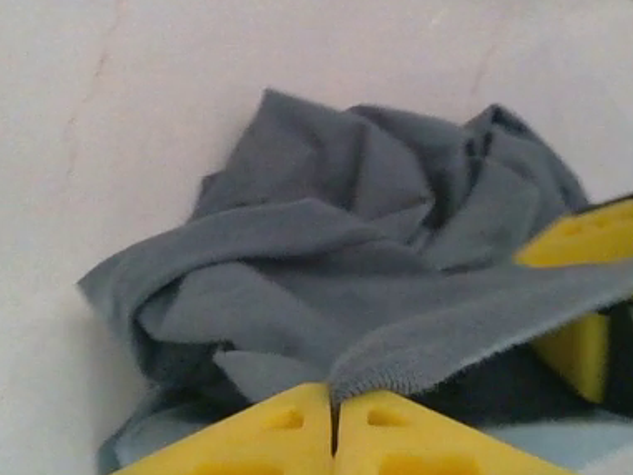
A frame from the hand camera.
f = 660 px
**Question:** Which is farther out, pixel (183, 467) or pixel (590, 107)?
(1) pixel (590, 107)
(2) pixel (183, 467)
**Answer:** (1) pixel (590, 107)

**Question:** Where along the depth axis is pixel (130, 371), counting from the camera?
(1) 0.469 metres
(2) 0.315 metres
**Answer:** (2) 0.315 metres

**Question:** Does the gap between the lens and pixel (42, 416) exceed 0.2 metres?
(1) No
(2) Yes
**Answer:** (2) Yes

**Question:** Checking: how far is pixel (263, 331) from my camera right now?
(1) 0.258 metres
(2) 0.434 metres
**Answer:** (1) 0.258 metres

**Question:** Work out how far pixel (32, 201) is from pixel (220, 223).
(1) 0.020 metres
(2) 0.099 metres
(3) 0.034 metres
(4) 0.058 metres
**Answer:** (2) 0.099 metres

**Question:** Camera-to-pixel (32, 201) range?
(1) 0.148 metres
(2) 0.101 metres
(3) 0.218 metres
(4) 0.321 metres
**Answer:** (4) 0.321 metres

